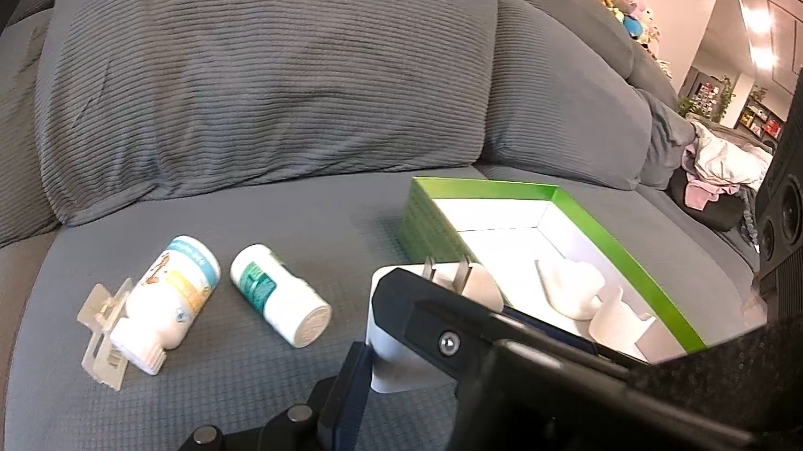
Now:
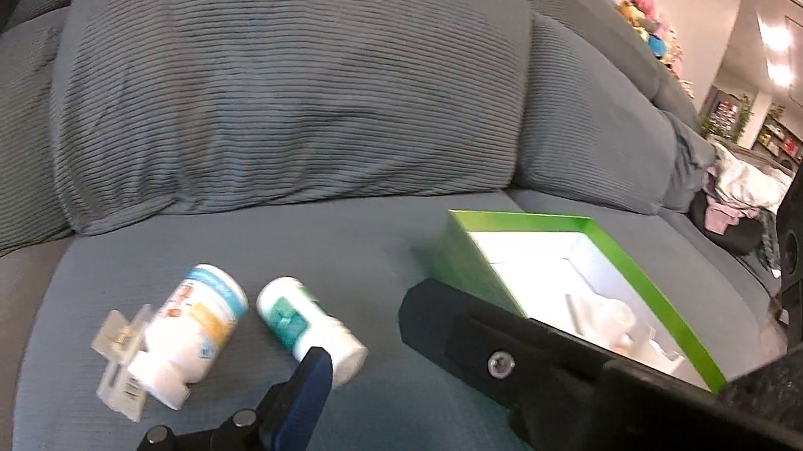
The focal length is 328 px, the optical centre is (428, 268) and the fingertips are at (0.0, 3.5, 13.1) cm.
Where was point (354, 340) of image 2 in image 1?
[319, 299]
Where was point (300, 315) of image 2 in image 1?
[269, 278]
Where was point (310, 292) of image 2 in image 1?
[278, 256]
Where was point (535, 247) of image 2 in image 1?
[502, 214]
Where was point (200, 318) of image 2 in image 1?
[177, 284]
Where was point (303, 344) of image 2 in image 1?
[270, 304]
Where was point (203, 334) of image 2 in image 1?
[180, 299]
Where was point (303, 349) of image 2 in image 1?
[272, 312]
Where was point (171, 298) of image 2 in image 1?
[150, 268]
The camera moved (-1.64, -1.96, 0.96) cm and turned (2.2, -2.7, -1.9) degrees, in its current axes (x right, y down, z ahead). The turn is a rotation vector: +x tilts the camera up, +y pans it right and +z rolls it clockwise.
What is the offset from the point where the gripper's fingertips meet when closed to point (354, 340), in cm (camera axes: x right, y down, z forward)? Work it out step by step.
In image 1: (319, 299)
Lens distortion: small
Corrected for the turn = (319, 299) rotated by (-2.2, 2.7, 1.9) degrees = (334, 308)
Disparity in y = 308 - 340 = -32 px
Pixels from centre = 308 - 268 = 40 px
Depth = (focal length * move down - pixels from centre * move ahead) / disparity = (328 * (-1.96) - 40 * 0.96) / (-32) = (-642.88 - 38.4) / (-32) = -681.28 / (-32) = 21.3 cm
Right of the camera ~ -5.0 cm
Down from the camera ~ 4.8 cm
From the fingertips = (right, down, depth) - fingertips = (-5.0, 4.8, 21.3) - (0.0, 3.5, 13.1) = (-5.0, 1.3, 8.2) cm
Between the fingers? no
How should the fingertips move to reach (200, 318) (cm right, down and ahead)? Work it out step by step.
In image 1: (177, 284)
Lens distortion: too large to triangulate
Depth by eye ~ 16.5 cm
Right of the camera ~ -14.1 cm
Down from the camera ~ 3.1 cm
From the fingertips = (right, down, depth) - fingertips = (-14.1, 3.1, 16.5) - (0.0, 3.5, 13.1) = (-14.1, -0.4, 3.4) cm
Between the fingers? no
